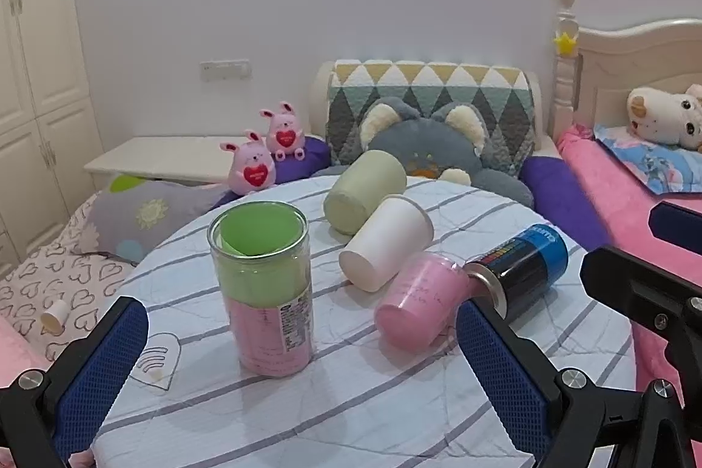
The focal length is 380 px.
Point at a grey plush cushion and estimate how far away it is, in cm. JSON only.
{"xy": [429, 145], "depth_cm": 97.7}
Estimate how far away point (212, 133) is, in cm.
170.0
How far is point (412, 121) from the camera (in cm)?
102.0
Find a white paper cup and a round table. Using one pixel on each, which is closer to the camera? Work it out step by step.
White paper cup: pixel (387, 242), depth ≈ 35.9 cm
Round table: pixel (308, 448), depth ≈ 22.0 cm
Depths: 22.0 < 35.9
Closer to the camera: round table
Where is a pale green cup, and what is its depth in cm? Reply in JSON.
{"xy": [363, 187], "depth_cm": 45.1}
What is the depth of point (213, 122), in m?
1.670
